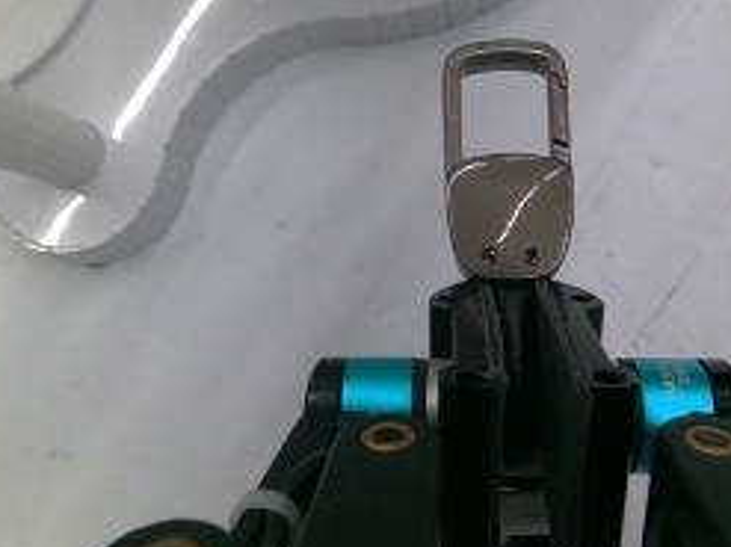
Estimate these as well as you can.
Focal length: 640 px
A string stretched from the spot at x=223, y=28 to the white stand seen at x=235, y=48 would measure seven millimetres.
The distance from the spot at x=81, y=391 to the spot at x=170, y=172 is seventy-one millimetres.
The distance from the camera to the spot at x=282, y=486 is seventy-three millimetres.
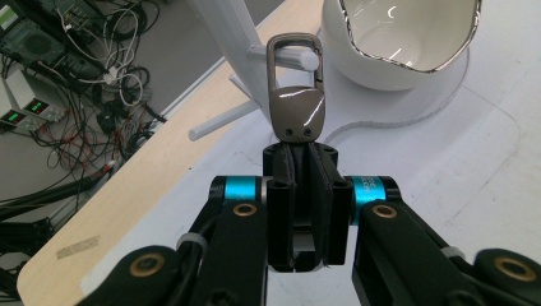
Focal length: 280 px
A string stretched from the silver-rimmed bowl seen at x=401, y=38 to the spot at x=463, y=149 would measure one hundred thirty-seven millimetres.
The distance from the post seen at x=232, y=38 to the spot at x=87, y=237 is three hundred fifty-eight millimetres.
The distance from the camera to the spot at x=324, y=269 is two hundred seventy-two millimetres.
